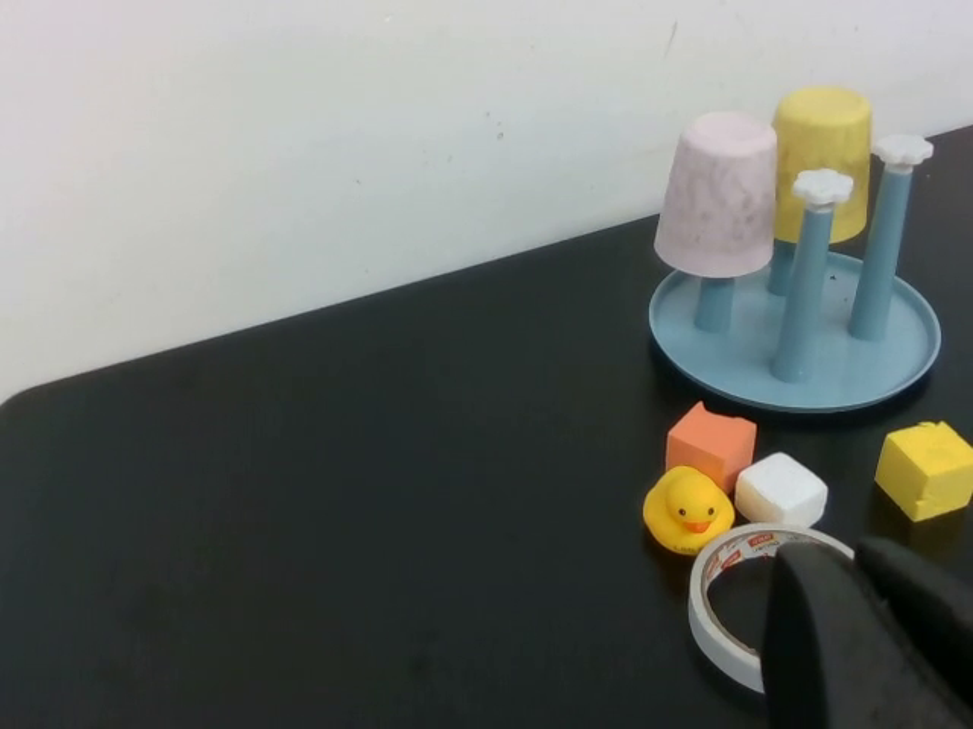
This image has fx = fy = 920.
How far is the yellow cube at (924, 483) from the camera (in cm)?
50.8
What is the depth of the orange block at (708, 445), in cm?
51.8
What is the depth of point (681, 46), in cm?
74.9
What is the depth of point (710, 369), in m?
0.628
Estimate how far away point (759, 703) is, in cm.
42.3
